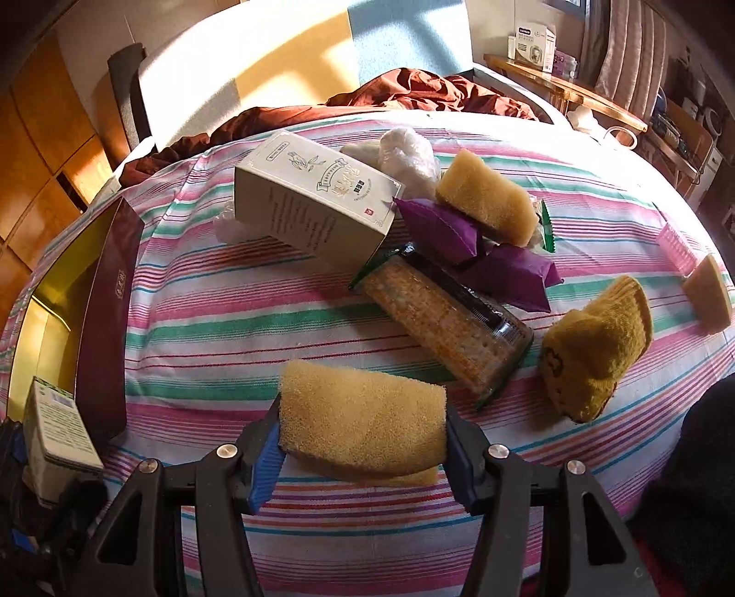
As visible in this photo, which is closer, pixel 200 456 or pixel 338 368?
pixel 338 368

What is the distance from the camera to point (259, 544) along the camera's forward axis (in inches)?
4.34

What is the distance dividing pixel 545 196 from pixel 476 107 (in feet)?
1.371

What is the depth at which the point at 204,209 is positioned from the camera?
10.21 inches

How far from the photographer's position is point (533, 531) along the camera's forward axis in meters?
0.099

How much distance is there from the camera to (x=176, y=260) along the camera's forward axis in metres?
0.227

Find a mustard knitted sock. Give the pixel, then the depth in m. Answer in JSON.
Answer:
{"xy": [597, 345], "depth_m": 0.099}

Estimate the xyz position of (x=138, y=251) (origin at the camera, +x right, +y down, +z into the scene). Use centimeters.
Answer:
(-26.1, -8.1, 24.7)

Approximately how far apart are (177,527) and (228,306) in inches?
6.35

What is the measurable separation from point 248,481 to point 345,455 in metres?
0.035

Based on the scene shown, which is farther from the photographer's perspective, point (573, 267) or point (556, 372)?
point (573, 267)

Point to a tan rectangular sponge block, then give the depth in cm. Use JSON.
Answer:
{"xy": [363, 427], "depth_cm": 9.2}

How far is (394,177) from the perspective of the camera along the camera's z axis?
0.616 ft

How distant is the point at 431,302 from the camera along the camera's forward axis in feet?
0.513

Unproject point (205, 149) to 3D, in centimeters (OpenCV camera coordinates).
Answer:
(-28.2, -31.0, 38.3)

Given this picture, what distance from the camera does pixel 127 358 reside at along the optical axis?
0.182 metres

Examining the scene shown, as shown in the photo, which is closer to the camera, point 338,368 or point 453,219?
point 338,368

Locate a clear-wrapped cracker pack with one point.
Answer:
(450,322)

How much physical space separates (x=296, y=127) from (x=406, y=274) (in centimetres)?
33.0

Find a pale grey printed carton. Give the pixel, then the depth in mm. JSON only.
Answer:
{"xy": [313, 202], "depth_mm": 145}

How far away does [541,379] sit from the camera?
14.3 cm
